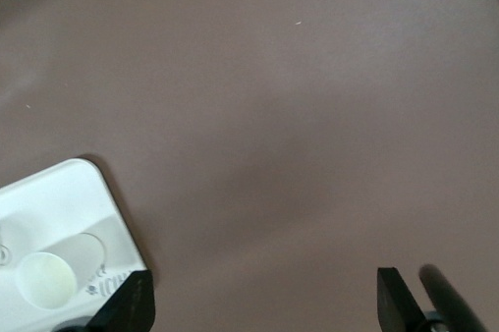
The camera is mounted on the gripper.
**Question:** What does the cup at (x=45, y=279) measure across? A rough figure will do. Tell me briefly.
**Answer:** That'd be about 7 centimetres.

**Question:** How far from the tray at (x=72, y=193) is the cup at (x=45, y=279)? A rough figure will do. Tell me briefly.
**Answer:** ~11 centimetres

